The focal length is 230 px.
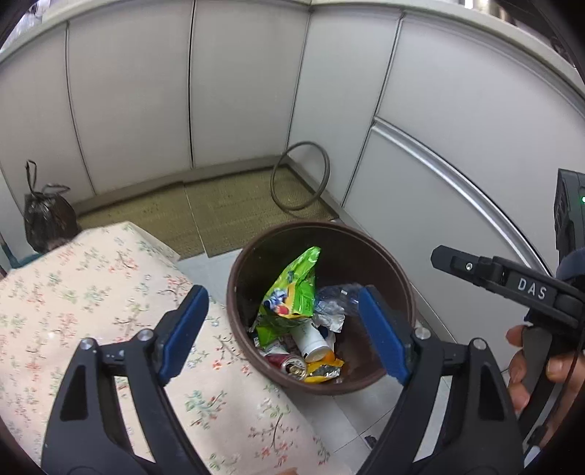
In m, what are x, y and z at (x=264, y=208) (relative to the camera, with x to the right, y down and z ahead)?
(-0.065, -0.075, 0.802)

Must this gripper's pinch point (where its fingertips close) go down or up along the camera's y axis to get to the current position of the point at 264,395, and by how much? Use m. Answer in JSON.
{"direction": "down", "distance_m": 0.146}

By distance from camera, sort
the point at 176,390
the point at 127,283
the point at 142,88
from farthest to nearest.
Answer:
the point at 142,88
the point at 127,283
the point at 176,390

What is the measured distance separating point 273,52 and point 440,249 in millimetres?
783

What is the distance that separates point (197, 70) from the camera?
0.533m

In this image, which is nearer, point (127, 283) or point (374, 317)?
point (374, 317)

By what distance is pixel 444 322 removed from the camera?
44.6 cm

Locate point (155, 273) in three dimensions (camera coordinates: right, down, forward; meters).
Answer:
(-0.181, 0.063, 0.281)

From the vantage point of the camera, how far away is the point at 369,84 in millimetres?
475

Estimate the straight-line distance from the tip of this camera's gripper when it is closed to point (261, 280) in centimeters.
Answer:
23.9

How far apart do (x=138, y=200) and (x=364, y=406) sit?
0.977m

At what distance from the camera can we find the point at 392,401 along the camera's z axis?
0.380m

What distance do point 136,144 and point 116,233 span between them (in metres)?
0.447

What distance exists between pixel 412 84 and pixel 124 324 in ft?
2.278

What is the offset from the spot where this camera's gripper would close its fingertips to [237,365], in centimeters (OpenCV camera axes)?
(-5.0, 11.8, 8.7)

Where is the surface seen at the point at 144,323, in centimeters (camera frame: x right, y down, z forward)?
(-17.5, 11.9, 22.9)

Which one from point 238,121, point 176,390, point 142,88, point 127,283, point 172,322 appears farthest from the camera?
point 238,121

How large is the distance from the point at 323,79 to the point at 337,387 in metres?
0.787

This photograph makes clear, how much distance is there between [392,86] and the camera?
419 millimetres

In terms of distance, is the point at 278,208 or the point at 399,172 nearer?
the point at 399,172

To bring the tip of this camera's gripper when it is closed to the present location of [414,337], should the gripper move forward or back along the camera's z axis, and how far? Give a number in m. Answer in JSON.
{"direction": "back", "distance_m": 0.064}

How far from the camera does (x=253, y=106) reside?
0.724 m

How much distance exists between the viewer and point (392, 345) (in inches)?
2.75

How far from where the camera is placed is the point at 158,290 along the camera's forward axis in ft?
0.866

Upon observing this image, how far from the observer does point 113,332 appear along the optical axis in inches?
8.11

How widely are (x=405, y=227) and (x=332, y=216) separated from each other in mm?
335

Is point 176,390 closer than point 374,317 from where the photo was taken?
No
